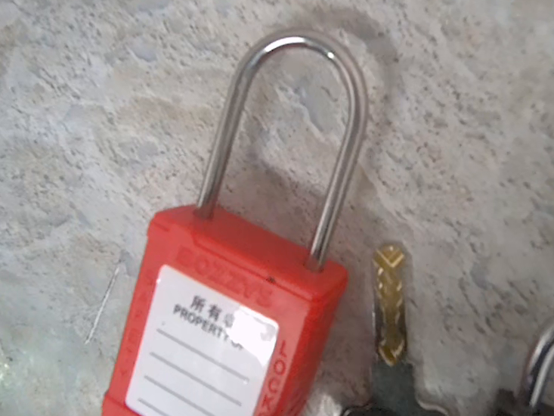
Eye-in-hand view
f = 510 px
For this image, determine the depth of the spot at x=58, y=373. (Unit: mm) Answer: About 150 mm.
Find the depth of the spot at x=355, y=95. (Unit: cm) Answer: About 10.2 cm from the camera.
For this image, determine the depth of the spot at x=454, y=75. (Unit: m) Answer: The camera is 0.097 m from the spot at x=454, y=75.
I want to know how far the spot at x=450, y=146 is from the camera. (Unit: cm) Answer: About 9.9 cm from the camera.
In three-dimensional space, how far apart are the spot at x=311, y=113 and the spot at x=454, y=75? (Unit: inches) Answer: Best guess: 1.2 in.
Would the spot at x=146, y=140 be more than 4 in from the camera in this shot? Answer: yes
